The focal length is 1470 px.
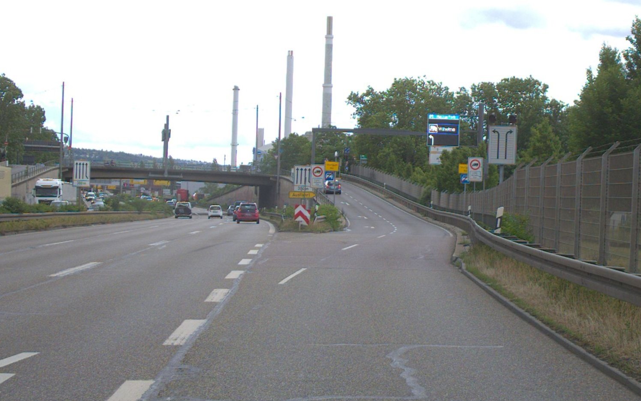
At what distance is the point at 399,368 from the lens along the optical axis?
12831 mm

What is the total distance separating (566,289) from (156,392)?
32.9 ft

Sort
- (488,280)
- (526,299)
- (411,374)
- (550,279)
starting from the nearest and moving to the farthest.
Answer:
(411,374) < (526,299) < (550,279) < (488,280)

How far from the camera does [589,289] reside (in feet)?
60.8

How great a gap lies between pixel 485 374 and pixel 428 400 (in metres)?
1.84

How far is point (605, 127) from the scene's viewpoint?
34366 millimetres

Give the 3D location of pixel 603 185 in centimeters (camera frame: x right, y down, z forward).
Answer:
(453, -23, 2353)

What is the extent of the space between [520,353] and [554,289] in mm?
7109

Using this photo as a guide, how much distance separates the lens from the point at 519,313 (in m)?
19.4

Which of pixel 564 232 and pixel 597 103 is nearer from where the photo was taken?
pixel 564 232

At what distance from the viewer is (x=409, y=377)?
12.2 m

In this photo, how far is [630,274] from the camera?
688 inches

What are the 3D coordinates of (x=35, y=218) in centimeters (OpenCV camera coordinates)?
(-1258, 80, 6505)

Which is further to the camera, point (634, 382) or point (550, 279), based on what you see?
point (550, 279)

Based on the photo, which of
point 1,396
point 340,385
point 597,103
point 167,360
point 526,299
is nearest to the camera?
point 1,396

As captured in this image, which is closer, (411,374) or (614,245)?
(411,374)

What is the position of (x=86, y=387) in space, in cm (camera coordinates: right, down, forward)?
(-180, 143, 1133)

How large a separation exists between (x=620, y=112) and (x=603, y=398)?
76.9ft

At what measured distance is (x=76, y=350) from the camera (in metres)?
14.3

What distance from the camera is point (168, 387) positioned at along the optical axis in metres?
11.3

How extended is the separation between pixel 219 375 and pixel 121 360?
63.0 inches

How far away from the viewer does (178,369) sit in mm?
12589

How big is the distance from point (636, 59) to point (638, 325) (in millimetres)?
20869
